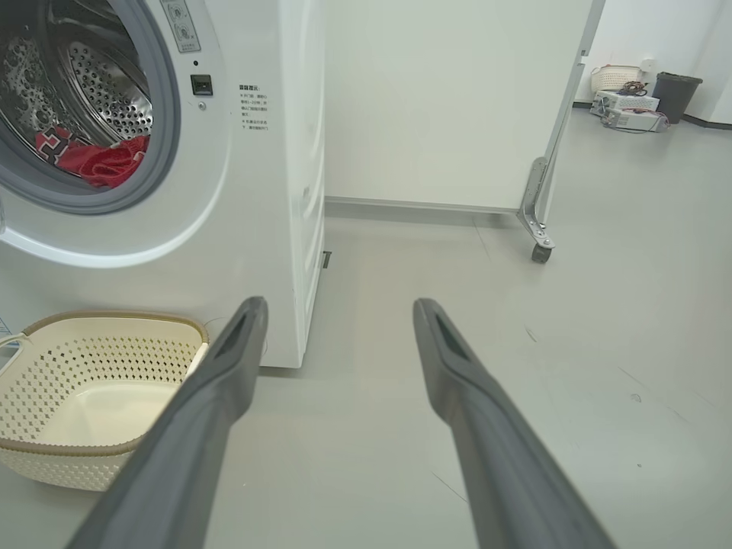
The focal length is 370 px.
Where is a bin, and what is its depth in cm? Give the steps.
Location: (676, 86)
Edge pixels: (655, 84), (689, 103)
Size in pixels = √((689 - 655)² + (103 - 84)²) = 39 px
Real size ≈ 26.3 cm
Distance from the camera = focal length × real size / size in pixels = 370 × 26.3 / 39 = 249.5 cm
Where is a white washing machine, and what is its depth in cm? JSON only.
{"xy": [181, 237], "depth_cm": 50.4}
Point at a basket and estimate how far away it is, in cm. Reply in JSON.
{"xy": [69, 405], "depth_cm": 58.6}
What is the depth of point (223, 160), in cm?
44.4
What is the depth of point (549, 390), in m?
0.635
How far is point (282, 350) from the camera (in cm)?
61.5
